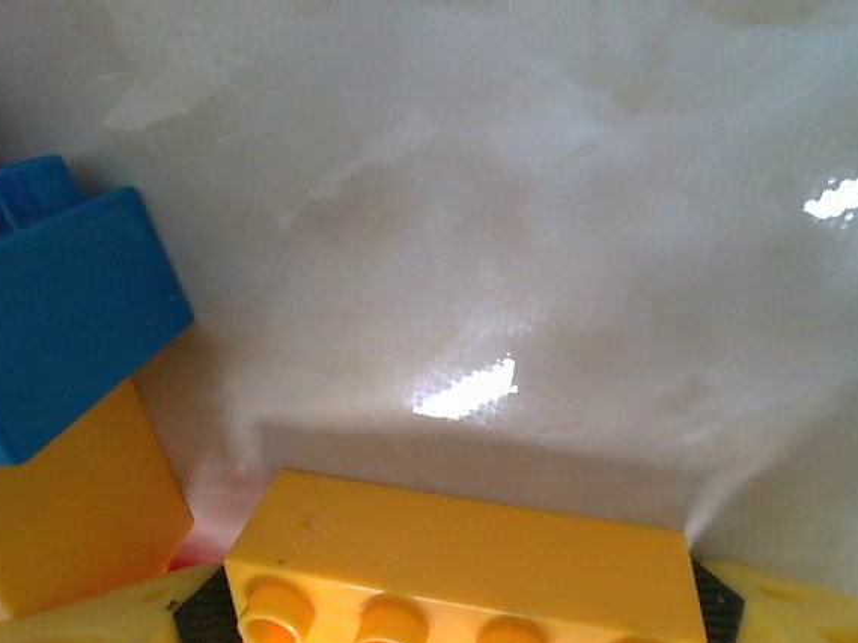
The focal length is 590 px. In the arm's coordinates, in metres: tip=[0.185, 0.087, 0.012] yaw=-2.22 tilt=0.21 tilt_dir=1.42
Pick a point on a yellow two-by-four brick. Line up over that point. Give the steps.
Yellow two-by-four brick: pixel (462, 579)
Spot straight below the gripper: (463, 591)
Gap right in the image ≈ 0.001 m
Gap up in the image ≈ 0.013 m
Image right, in the arm's axes = (cos(yaw), sin(yaw)) = (cos(-2.22), sin(-2.22)) = (-0.605, -0.797)
Image up, in the arm's axes = (-sin(yaw), cos(yaw)) = (0.797, -0.605)
Move = gap right × image right + gap up × image up = 0.001 × (-0.605, -0.797) + 0.013 × (0.797, -0.605) = (0.010, -0.009) m
Target = tip + move = (0.185, 0.087) + (0.010, -0.009) = (0.195, 0.078) m
Length of the move = √(0.010² + (-0.009)²) = 0.013 m
Lined up before the move (within 0.02 m)? 0.013 < 0.02, so yes
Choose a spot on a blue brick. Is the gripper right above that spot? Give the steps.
Blue brick: pixel (68, 316)
Spot straight below the gripper: (463, 591)
Gap right in the image ≈ -0.042 m
Gap up in the image ≈ 0.050 m
Image right, in the arm's axes = (cos(yaw), sin(yaw)) = (cos(-2.22), sin(-2.22)) = (-0.605, -0.797)
Image up, in the arm's axes = (-sin(yaw), cos(yaw)) = (0.797, -0.605)
Move = gap right × image right + gap up × image up = -0.042 × (-0.605, -0.797) + 0.050 × (0.797, -0.605) = (0.065, 0.003) m
Target = tip + move = (0.185, 0.087) + (0.065, 0.003) = (0.250, 0.090) m
Length of the move = √(0.065² + 0.003²) = 0.065 m
Lined up (within 0.02 m)? 0.065 ≥ 0.02, so no
